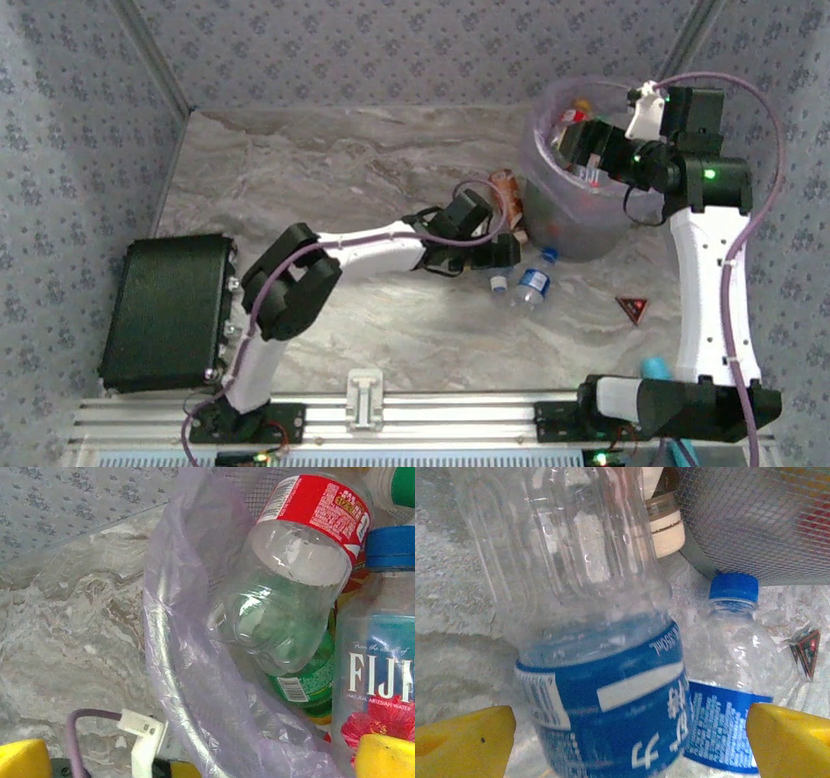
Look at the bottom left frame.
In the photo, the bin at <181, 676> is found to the left of the gripper.
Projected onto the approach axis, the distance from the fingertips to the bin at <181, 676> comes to 7.6 centimeters.
